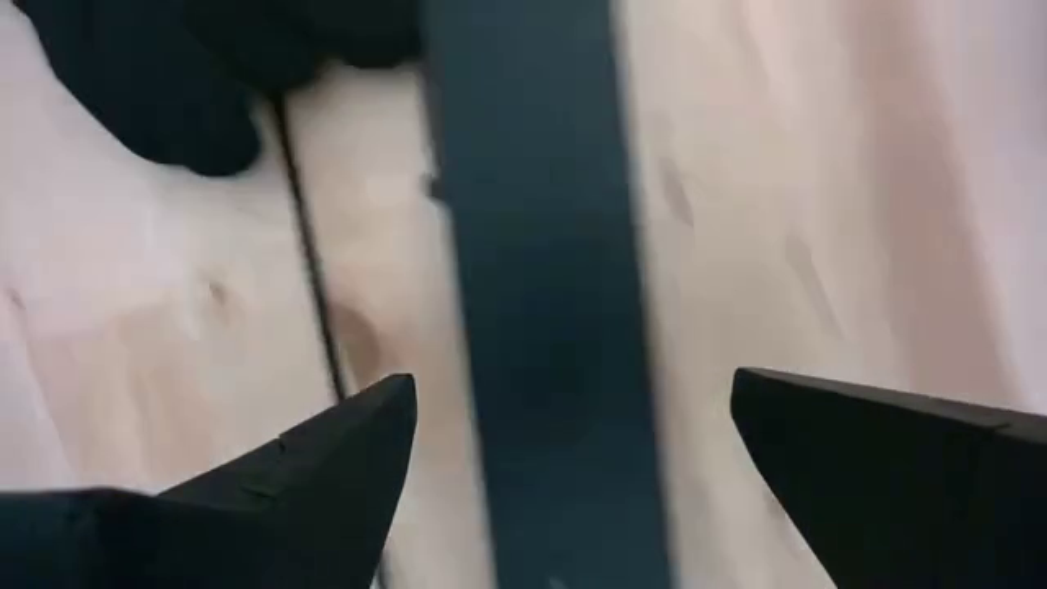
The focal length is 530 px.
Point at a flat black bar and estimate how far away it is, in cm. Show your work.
Pixel: (548, 328)
Opposite edges: (464, 304), (641, 284)
Size in the image = sqrt((641 - 464)**2 + (304 - 284)**2) = 178 px
True size ~ 4.8 cm
Depth = focal length * true size / size in the image = 530 * 4.8 / 178 = 14.3 cm
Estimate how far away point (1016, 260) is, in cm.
14.3
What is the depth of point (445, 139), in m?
0.140
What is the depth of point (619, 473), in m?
0.147
